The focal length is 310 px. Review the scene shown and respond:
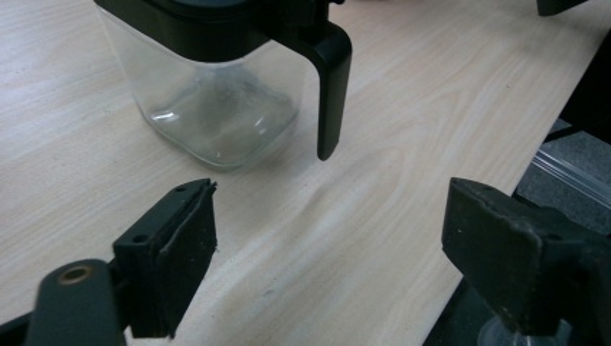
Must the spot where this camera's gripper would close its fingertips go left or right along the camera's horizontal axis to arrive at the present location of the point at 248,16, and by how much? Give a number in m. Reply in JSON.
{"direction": "left", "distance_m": 0.027}

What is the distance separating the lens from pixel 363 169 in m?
0.173

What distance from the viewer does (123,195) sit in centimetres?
14.7

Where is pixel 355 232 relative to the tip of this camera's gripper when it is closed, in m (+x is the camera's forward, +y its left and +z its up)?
(0.038, -0.014, -0.021)

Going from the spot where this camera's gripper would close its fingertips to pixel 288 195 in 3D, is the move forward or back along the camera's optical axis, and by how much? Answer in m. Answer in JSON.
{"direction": "forward", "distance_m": 0.045}

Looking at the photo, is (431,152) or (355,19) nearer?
(431,152)

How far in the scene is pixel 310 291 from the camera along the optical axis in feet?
0.439

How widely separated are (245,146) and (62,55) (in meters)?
0.134

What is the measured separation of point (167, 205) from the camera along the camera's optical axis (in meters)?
0.079

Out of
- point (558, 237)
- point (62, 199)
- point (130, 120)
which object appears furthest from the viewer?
point (130, 120)

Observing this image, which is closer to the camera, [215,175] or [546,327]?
[546,327]

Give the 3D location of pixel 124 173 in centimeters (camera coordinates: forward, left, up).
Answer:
(15.3, 8.9, 0.0)

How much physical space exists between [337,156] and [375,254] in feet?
0.190

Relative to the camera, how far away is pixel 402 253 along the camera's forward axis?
0.149 m

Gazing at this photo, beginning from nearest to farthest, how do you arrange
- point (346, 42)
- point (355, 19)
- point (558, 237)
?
1. point (558, 237)
2. point (346, 42)
3. point (355, 19)

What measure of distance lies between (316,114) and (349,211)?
0.067 meters

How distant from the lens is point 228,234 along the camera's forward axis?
0.144m

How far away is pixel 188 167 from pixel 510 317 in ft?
0.472

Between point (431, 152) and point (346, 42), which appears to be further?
point (431, 152)

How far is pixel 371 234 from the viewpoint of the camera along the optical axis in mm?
152

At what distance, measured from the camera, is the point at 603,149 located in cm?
104.3

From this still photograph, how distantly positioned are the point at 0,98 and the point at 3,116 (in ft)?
0.046

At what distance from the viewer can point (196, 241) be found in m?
0.083

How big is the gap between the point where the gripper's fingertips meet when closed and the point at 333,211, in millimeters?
45

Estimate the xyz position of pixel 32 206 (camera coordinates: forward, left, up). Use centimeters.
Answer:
(13.8, 12.2, -1.5)

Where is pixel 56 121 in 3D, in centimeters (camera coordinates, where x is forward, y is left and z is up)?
(16.5, 13.3, 2.7)
